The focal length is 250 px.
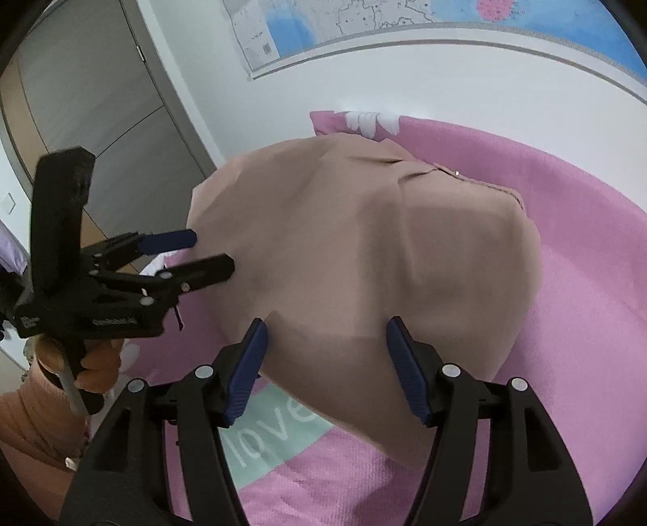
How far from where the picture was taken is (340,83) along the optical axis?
0.872ft

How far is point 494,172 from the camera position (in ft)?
0.554

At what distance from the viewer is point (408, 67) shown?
0.605ft

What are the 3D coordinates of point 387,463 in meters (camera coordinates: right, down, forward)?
(0.031, 0.096, 0.087)

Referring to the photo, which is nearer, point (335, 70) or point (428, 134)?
point (428, 134)

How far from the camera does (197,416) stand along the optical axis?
0.172 feet

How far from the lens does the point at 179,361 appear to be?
0.547ft

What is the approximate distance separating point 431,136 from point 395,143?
4.3cm

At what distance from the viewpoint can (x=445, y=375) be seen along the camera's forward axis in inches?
2.71

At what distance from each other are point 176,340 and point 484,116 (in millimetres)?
337

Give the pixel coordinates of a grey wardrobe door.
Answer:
[93, 93]

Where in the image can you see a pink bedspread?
(586,283)

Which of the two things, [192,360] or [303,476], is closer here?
[303,476]

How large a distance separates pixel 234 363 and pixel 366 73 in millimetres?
306

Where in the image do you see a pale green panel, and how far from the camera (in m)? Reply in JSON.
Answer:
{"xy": [271, 436], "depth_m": 0.111}

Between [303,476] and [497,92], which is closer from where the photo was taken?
[303,476]

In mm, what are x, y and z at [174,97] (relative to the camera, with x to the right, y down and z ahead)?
(-725, -802, 862)

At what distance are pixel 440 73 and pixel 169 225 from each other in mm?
1390

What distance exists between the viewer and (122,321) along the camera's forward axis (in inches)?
3.50

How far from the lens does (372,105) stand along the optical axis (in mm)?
258
